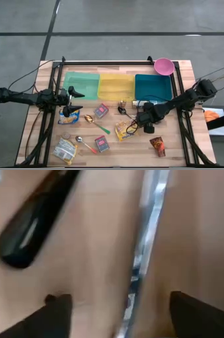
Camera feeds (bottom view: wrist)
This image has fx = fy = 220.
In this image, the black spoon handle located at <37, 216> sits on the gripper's left.
